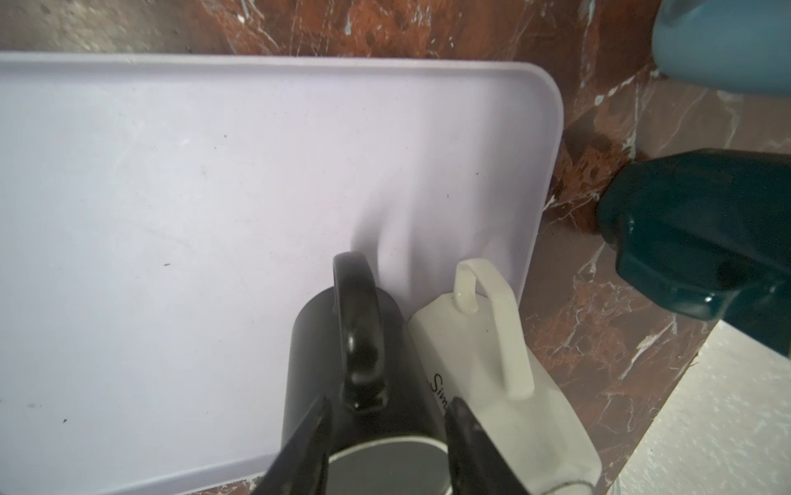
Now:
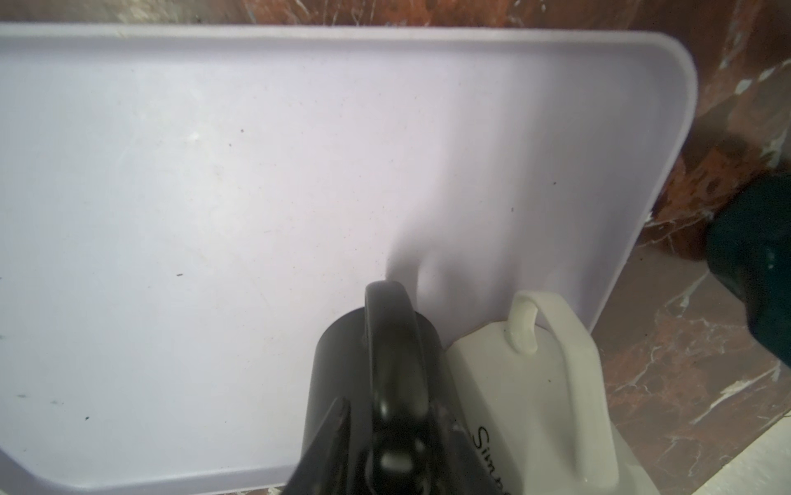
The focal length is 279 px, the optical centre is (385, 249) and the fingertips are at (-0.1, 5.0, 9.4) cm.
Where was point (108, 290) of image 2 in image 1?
[98, 283]
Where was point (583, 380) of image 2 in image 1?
[505, 318]
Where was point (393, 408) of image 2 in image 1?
[357, 340]
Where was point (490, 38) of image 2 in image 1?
[414, 66]
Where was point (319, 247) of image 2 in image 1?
[292, 233]
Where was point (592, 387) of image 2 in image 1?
[510, 322]
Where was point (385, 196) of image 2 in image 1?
[345, 187]
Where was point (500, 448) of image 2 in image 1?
[451, 387]
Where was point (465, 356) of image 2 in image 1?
[422, 323]
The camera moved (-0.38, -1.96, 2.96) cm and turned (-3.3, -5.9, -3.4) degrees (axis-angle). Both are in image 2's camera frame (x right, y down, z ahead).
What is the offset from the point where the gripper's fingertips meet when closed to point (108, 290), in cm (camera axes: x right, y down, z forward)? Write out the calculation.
Match in image 1: (98, 283)
Lens distortion: small
With the camera's turn undone = (98, 283) rotated by (3.3, 5.9, 3.4) degrees = (152, 250)
Parallax in x = 152 - 108 = 44 px
Pixels from centre = 152 - 385 = -233 px
Depth = (focal length · move right - pixels from centre · move ahead) / parallax = (279 · (-0.38) - (-233) · 2.96) / 44 = (-106.02 - (-689.68)) / 44 = 583.66 / 44 = 13.3 cm
Right of the camera ≈ -13.2 cm
Down from the camera ≈ 1.8 cm
Offset = (right, down, depth) - fingertips = (-13.2, 1.8, 13.3) - (-0.1, 5.0, 9.4) = (-13.1, -3.2, 3.9) cm
If I closed now, would that point be between the fingertips? no
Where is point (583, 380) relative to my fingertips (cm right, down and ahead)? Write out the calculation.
Match in image 1: (505, 318)
Lens distortion: small
With the camera's turn undone = (505, 318) rotated by (3.3, 5.9, 3.4) degrees = (535, 312)
Parallax in y = 312 - 380 = -68 px
Pixels from centre = 312 - 249 = 63 px
Depth = (focal length · move down - pixels from centre · move ahead) / parallax = (279 · (-1.96) - 63 · 2.96) / (-68) = (-546.84 - 186.48) / (-68) = -733.32 / (-68) = 10.8 cm
Right of the camera ≈ 7.7 cm
Down from the camera ≈ 4.8 cm
Offset = (right, down, depth) - fingertips = (7.7, 4.8, 10.8) - (-0.1, 5.0, 9.4) = (7.8, -0.2, 1.4) cm
If I closed now, would that point be between the fingertips? no
